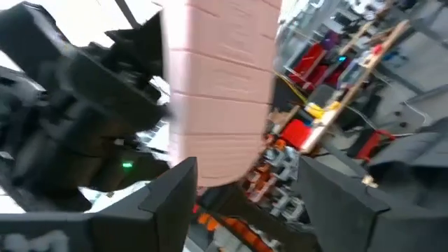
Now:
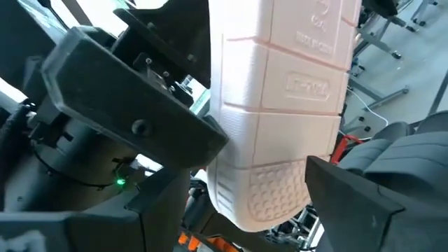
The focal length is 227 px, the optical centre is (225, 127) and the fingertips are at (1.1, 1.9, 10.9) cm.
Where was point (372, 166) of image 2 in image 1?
[420, 160]
